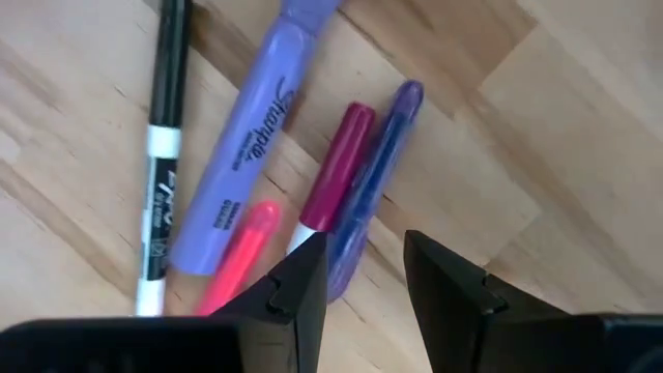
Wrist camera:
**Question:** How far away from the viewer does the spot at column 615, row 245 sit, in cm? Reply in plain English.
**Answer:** The spot at column 615, row 245 has a depth from the camera of 12.2 cm.

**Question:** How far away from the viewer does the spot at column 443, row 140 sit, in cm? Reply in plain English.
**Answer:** The spot at column 443, row 140 has a depth from the camera of 12.1 cm.

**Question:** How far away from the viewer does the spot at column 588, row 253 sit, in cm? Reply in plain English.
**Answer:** The spot at column 588, row 253 has a depth from the camera of 12.3 cm.

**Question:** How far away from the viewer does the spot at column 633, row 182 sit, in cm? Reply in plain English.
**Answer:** The spot at column 633, row 182 has a depth from the camera of 11.8 cm.

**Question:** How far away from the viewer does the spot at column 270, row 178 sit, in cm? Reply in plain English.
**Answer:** The spot at column 270, row 178 has a depth from the camera of 12.9 cm.

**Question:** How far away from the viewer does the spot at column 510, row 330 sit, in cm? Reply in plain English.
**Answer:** The spot at column 510, row 330 has a depth from the camera of 5.1 cm.

